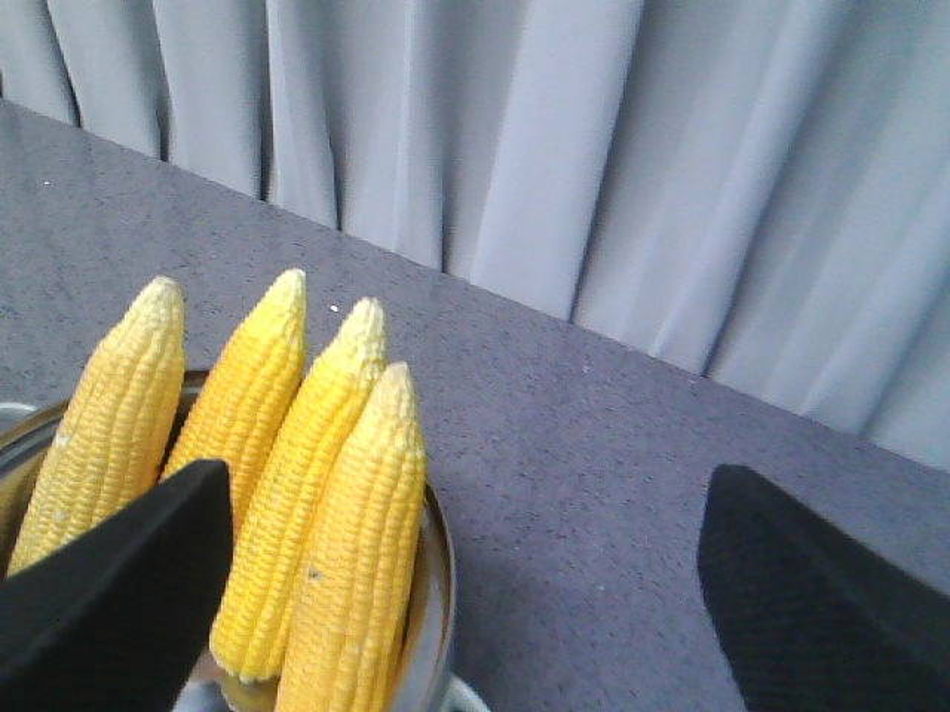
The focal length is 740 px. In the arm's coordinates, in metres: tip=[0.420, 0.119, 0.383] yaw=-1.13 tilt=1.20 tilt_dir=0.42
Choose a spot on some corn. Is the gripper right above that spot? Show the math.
Corn: pixel (104, 459)
Spot straight below the gripper: below the picture
Gap right in the picture ≈ -0.147 m
Gap up in the picture ≈ 0.134 m
Picture right, in the arm's axes = (cos(yaw), sin(yaw)) = (cos(-1.13), sin(-1.13)) = (0.427, -0.904)
Picture up, in the arm's axes = (-sin(yaw), cos(yaw)) = (0.904, 0.427)
Move = gap right × picture right + gap up × picture up = -0.147 × (0.427, -0.904) + 0.134 × (0.904, 0.427) = (0.058, 0.190) m
Target = tip + move = (0.420, 0.119) + (0.058, 0.190) = (0.478, 0.309) m
Length of the move = √(0.058² + 0.190²) = 0.199 m
Lined up (within 0.02 m)? 0.199 ≥ 0.02, so no
